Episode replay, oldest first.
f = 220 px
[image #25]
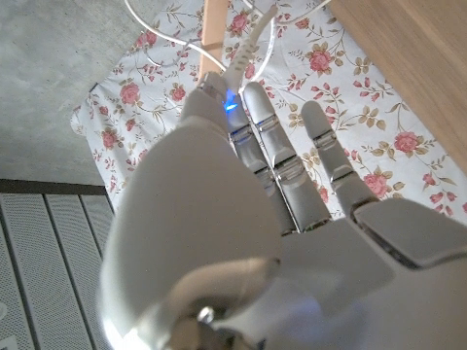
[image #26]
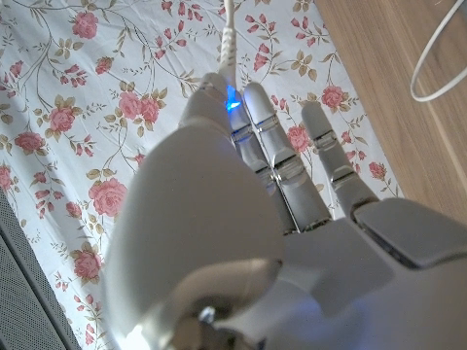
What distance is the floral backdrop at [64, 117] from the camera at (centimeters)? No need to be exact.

55 centimeters.

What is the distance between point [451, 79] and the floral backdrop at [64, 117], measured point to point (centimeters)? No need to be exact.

73 centimeters.

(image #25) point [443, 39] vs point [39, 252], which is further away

Point [39, 252].

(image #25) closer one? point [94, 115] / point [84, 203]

Point [94, 115].

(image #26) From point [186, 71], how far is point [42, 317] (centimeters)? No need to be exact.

138 centimeters.

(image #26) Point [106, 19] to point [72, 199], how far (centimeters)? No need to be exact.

40 centimeters.

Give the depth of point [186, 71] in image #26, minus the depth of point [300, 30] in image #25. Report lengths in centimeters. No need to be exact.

-8 centimeters.

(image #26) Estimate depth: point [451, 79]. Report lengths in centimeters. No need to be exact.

25 centimeters.

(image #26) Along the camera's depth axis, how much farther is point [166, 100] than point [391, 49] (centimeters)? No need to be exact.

20 centimeters.

